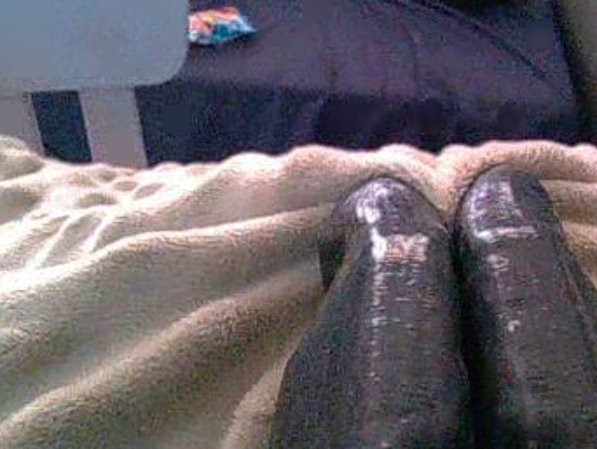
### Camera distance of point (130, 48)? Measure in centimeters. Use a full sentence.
Along the camera's viewing axis, point (130, 48) is 59.3 centimetres out.

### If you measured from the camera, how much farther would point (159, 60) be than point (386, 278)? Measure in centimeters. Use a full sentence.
The depth gap between point (386, 278) and the farther point (159, 60) is 52.5 centimetres.

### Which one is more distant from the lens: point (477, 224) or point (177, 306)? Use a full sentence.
Between point (477, 224) and point (177, 306), the object deeper in the scene is point (177, 306).

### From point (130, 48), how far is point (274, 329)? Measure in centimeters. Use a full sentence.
A straight line from point (130, 48) to point (274, 329) would be 53.2 centimetres long.

